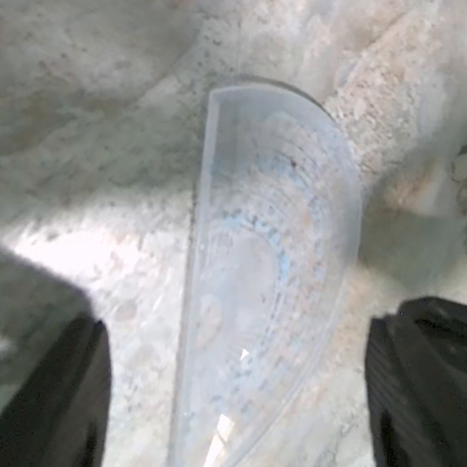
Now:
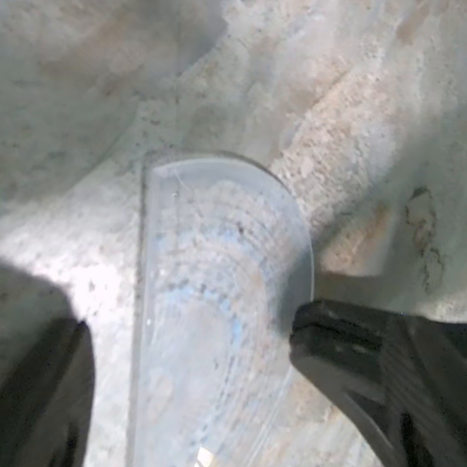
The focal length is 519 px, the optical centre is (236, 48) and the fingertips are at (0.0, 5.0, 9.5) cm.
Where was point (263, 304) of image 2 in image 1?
[311, 244]
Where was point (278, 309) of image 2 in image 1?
[324, 251]
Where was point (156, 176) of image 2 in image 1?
[216, 100]
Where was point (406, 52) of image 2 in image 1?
out of view
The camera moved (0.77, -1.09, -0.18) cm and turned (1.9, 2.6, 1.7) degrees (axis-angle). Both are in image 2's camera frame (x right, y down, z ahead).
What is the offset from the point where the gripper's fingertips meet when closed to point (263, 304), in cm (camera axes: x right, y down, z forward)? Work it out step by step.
Same point in image 1: (311, 244)
Lens distortion: small, but non-square pixels can throw off triangulation
Depth ≈ 13.5 cm
Right of the camera ≈ 0.7 cm
Down from the camera ≈ 6.2 cm
From the fingertips = (right, down, depth) - fingertips = (0.7, 6.2, 13.5) - (0.0, 5.0, 9.5) = (0.7, 1.2, 4.0) cm
Between the fingers? no
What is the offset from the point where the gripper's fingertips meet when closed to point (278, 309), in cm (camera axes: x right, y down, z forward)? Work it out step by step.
Same point in image 1: (324, 251)
Lens distortion: small, but non-square pixels can throw off triangulation
Depth ≈ 14.0 cm
Right of the camera ≈ 1.2 cm
Down from the camera ≈ 6.6 cm
From the fingertips = (right, down, depth) - fingertips = (1.2, 6.6, 14.0) - (0.0, 5.0, 9.5) = (1.2, 1.6, 4.5) cm
Between the fingers? no
